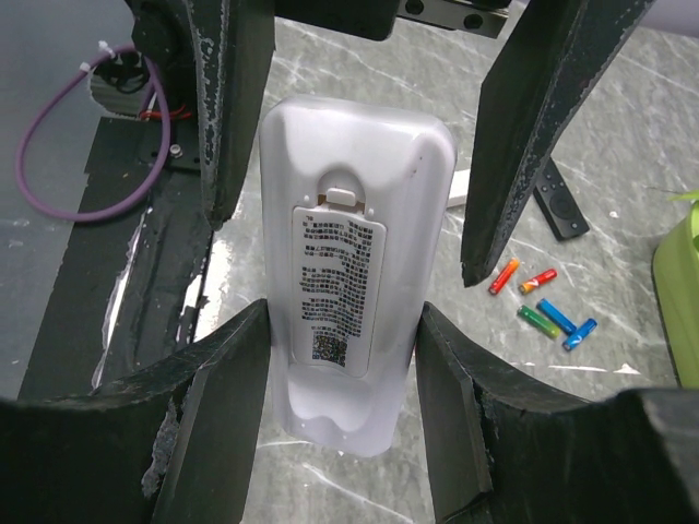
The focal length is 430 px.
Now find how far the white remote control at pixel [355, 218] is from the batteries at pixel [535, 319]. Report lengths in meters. 0.364 m
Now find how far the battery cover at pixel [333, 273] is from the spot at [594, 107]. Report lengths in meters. 0.567 m
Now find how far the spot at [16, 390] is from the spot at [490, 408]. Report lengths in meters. 0.393 m
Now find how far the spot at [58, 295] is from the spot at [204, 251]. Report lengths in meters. 0.122 m
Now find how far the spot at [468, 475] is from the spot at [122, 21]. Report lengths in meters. 0.569 m
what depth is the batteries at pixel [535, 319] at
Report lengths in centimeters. 41.7 cm
